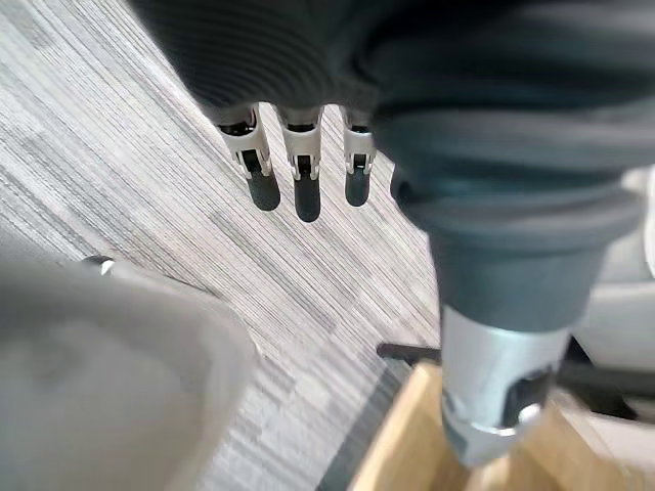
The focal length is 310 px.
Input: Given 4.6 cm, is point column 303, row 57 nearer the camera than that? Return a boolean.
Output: false
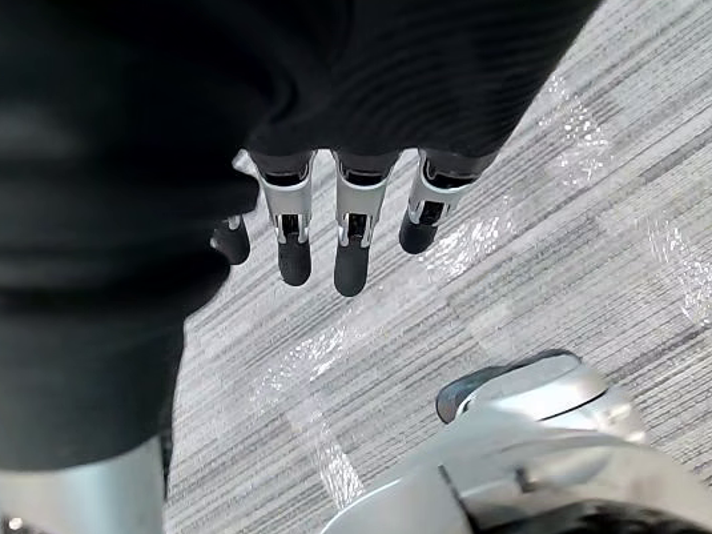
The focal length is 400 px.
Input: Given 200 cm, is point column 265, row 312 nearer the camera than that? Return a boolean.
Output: true
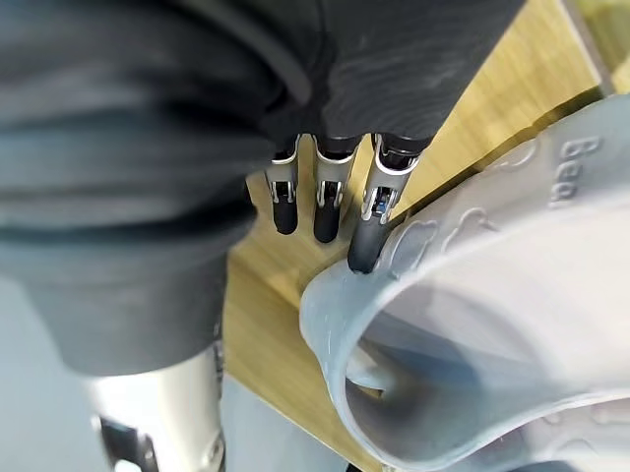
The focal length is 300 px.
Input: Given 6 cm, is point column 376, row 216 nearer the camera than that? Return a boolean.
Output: false
